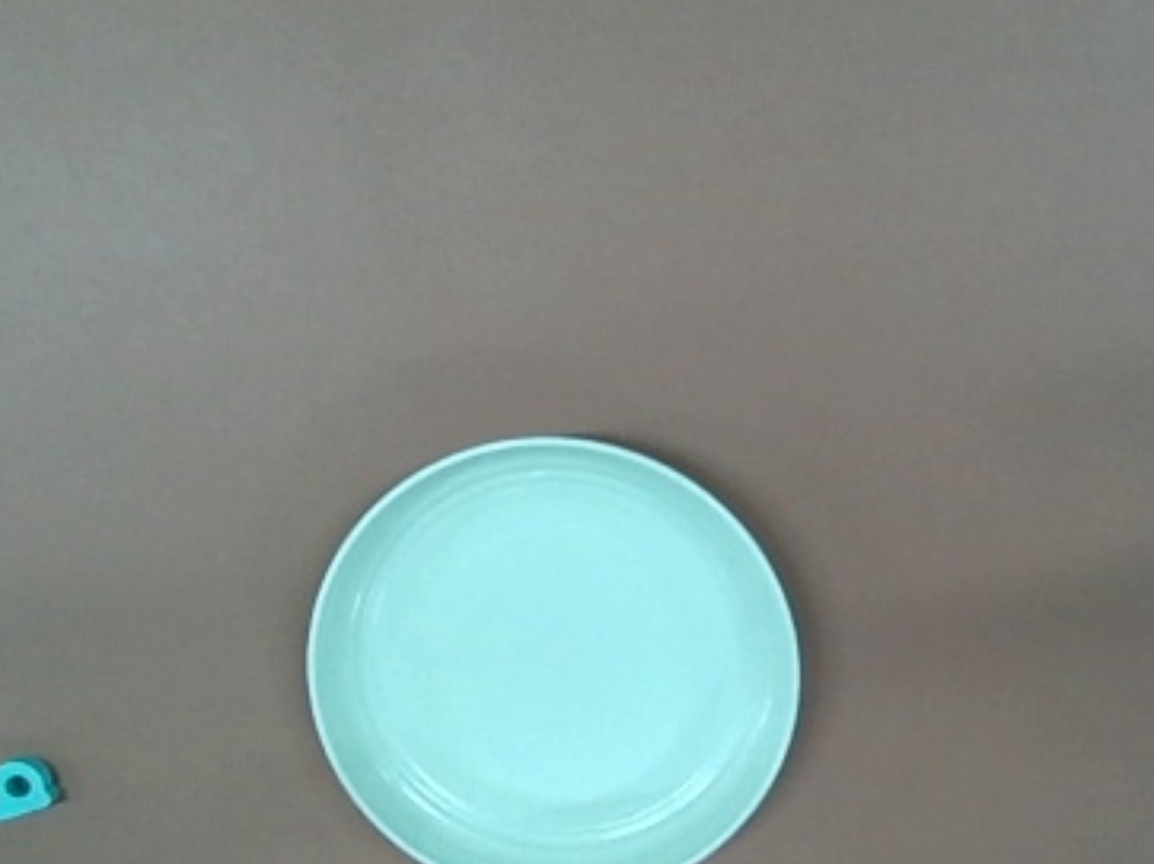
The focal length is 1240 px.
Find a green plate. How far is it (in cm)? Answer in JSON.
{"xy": [556, 671], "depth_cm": 51.8}
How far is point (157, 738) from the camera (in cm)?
53.7
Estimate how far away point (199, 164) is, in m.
0.473
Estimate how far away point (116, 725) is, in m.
0.536
